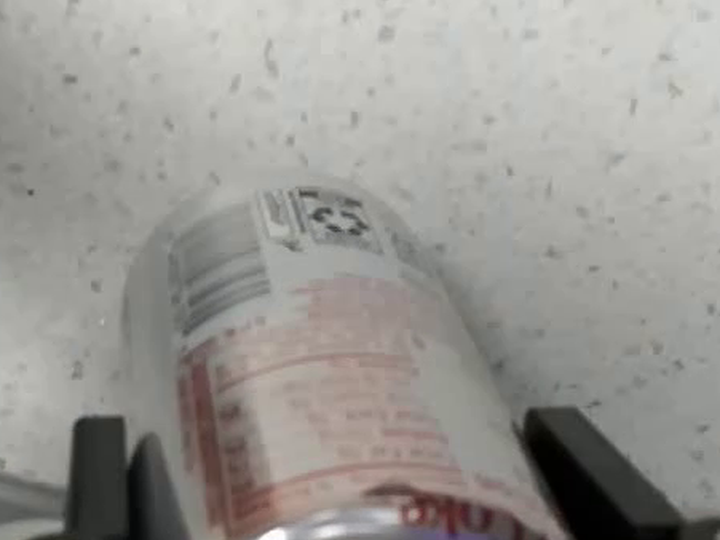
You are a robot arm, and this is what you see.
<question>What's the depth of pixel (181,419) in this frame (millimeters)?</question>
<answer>152</answer>
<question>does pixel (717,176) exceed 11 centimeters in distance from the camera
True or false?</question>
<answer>true</answer>
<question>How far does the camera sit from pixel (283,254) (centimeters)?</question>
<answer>17.7</answer>
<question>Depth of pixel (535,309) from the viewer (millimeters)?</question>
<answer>256</answer>
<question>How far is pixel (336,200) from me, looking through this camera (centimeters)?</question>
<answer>19.6</answer>
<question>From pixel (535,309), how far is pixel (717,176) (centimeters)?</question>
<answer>4.3</answer>
